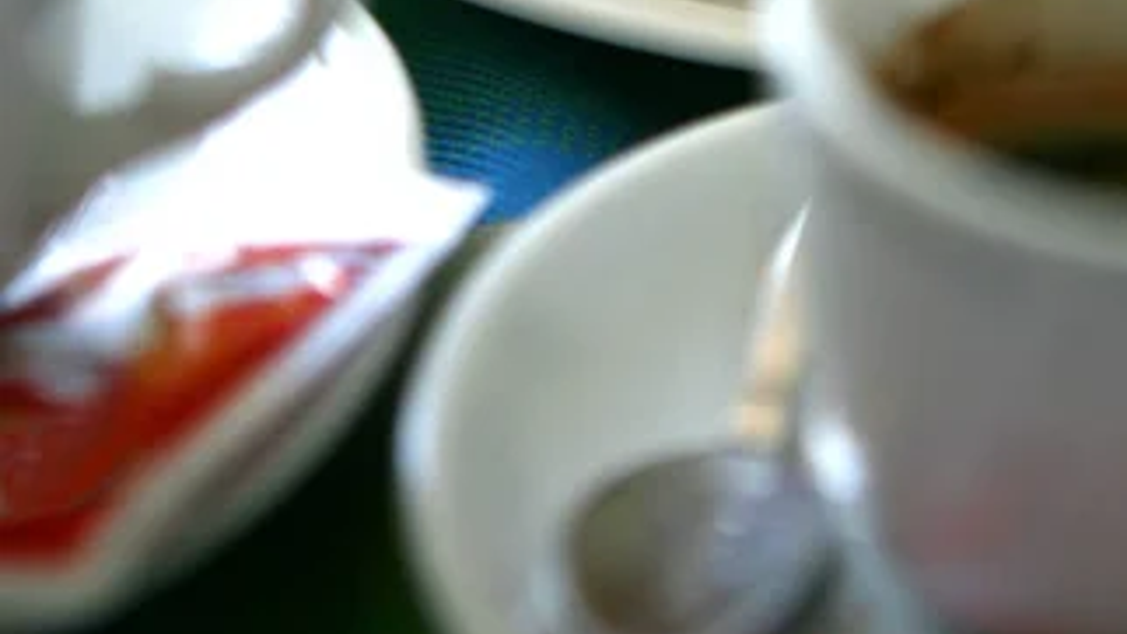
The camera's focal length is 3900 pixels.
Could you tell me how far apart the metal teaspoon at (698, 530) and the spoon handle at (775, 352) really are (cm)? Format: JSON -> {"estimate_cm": 2.6}
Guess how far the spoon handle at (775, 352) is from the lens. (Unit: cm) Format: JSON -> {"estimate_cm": 37.9}
